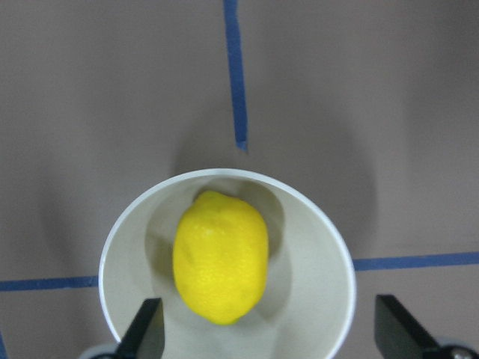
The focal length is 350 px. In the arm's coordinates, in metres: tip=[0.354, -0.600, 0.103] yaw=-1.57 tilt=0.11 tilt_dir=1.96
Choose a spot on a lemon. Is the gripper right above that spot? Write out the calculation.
Lemon: pixel (221, 257)
Going straight down, the gripper lands at: (269, 253)
Error right in the picture ~ -0.028 m
Error up in the picture ~ 0.004 m
Picture right, in the arm's axes = (cos(yaw), sin(yaw)) = (cos(-1.57), sin(-1.57)) = (0.001, -1.000)
Picture up, in the arm's axes = (-sin(yaw), cos(yaw)) = (1.000, 0.001)
Move = error right * picture right + error up * picture up = -0.028 * (0.001, -1.000) + 0.004 * (1.000, 0.001) = (0.004, 0.028) m
New position = tip + move = (0.354, -0.600) + (0.004, 0.028) = (0.358, -0.572) m
Distance to move = sqrt(0.004**2 + 0.028**2) = 0.028 m
Lined up (within 0.02 m)? 0.028 >= 0.02, so no
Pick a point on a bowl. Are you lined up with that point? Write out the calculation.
Bowl: pixel (315, 284)
Going straight down, the gripper lands at: (269, 253)
Error right in the picture ~ 0.031 m
Error up in the picture ~ -0.026 m
Picture right, in the arm's axes = (cos(yaw), sin(yaw)) = (cos(-1.57), sin(-1.57)) = (0.001, -1.000)
Picture up, in the arm's axes = (-sin(yaw), cos(yaw)) = (1.000, 0.001)
Move = error right * picture right + error up * picture up = 0.031 * (0.001, -1.000) + (-0.026) * (1.000, 0.001) = (-0.026, -0.031) m
New position = tip + move = (0.354, -0.600) + (-0.026, -0.031) = (0.328, -0.631) m
Distance to move = sqrt((-0.026)**2 + (-0.031)**2) = 0.040 m
Lined up (within 0.02 m)? 0.040 >= 0.02, so no
